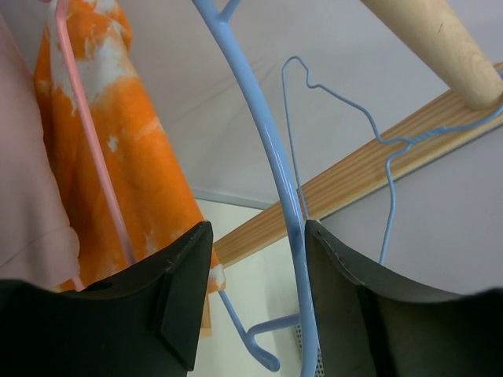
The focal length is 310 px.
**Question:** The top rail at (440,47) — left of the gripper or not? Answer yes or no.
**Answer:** No.

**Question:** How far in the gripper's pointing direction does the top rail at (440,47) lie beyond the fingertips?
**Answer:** 0.105 metres.

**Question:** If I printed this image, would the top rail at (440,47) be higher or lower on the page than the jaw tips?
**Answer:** Higher.

